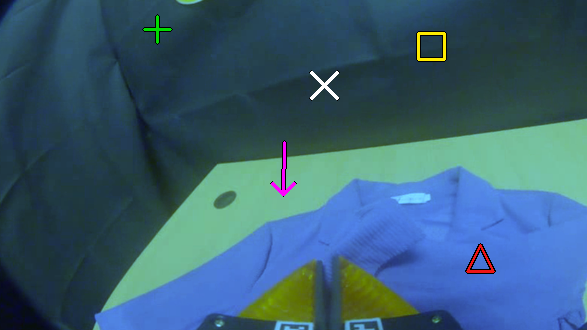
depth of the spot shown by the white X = 40 centimetres
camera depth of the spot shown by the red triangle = 17 centimetres
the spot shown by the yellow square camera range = 28 centimetres
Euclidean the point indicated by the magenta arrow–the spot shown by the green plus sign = 59 centimetres
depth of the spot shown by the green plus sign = 47 centimetres
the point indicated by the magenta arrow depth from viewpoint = 42 centimetres
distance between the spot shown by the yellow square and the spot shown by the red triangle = 33 centimetres
